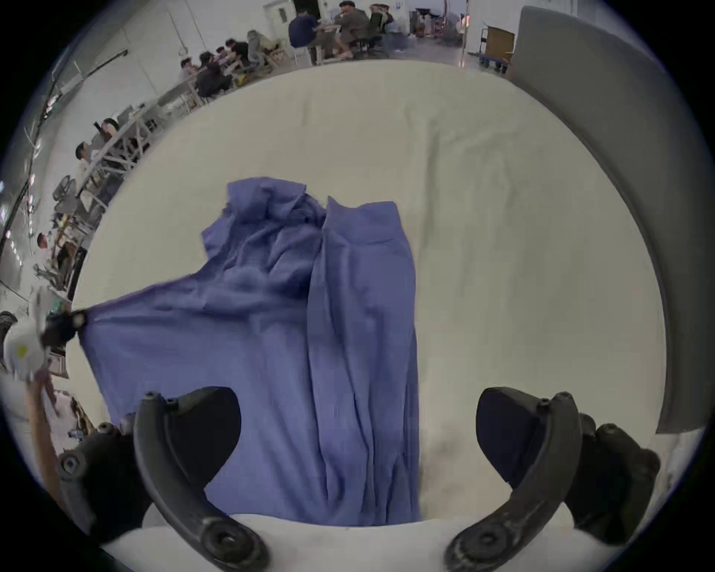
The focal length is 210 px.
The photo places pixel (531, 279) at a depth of 18.3 cm.
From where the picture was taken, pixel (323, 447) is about 13.7 cm away.
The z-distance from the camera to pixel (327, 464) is 13.2 cm.
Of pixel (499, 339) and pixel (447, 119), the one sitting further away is pixel (447, 119).
